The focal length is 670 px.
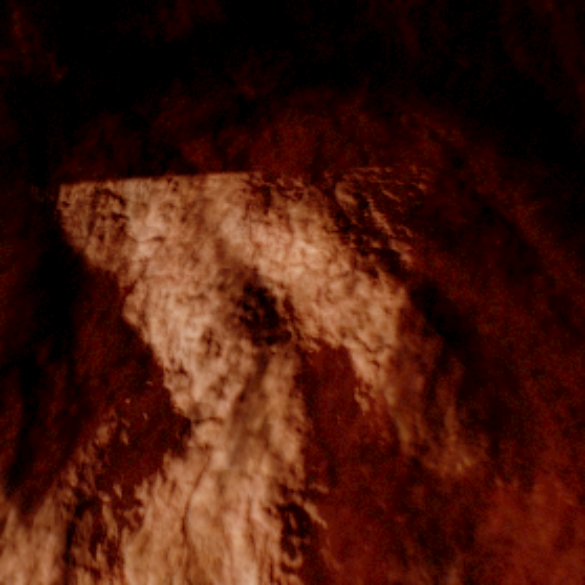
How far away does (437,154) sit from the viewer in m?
2.94

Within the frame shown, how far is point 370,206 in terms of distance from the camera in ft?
8.92

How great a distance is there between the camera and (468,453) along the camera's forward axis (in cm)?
230

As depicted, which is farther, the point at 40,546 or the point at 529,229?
the point at 529,229

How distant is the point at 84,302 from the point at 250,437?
87 cm

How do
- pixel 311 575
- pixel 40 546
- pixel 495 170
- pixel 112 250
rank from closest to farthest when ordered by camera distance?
pixel 311 575 < pixel 40 546 < pixel 112 250 < pixel 495 170

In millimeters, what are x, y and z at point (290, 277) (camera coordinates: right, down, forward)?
(-20, -65, 2556)

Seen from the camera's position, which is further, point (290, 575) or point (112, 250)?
point (112, 250)

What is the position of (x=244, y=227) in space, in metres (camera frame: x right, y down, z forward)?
(-0.20, -0.27, 2.71)

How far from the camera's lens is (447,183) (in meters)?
2.83

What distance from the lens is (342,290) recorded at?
8.16 feet

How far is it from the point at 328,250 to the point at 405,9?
4.96ft

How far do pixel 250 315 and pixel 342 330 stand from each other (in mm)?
337

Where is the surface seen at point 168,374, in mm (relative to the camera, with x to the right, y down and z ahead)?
(-463, 290, 2501)

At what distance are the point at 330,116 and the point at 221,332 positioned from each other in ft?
3.96

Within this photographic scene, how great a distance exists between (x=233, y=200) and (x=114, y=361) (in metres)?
0.82

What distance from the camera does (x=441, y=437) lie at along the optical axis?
91.0 inches

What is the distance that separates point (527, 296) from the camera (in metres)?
2.62

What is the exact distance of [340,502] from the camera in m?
2.23

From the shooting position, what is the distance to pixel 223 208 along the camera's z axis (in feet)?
9.12

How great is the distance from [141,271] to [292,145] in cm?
89

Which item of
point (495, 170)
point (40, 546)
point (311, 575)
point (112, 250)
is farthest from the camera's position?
point (495, 170)

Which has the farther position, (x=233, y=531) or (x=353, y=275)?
(x=353, y=275)
